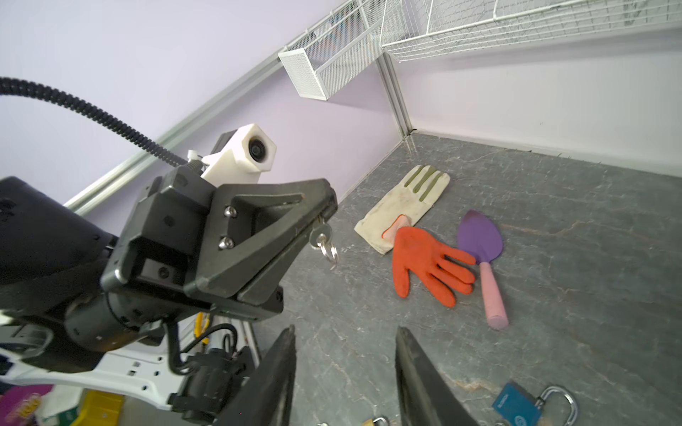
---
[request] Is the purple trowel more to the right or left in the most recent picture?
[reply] right
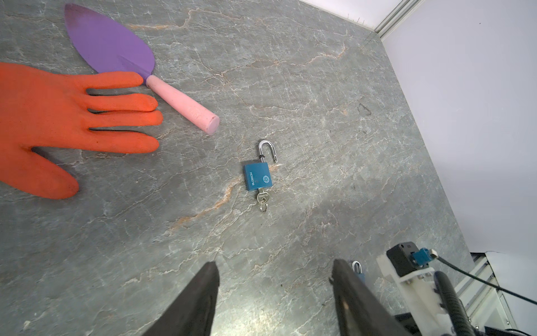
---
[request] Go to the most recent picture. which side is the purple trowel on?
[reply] left
